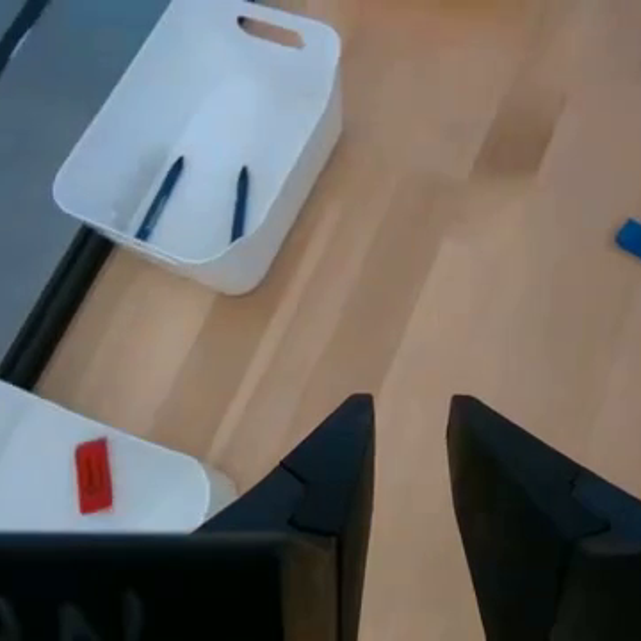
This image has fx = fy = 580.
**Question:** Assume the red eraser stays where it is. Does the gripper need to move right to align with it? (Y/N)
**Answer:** N

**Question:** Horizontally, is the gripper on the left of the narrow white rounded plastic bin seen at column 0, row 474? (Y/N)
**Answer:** N

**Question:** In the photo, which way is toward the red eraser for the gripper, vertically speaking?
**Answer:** down

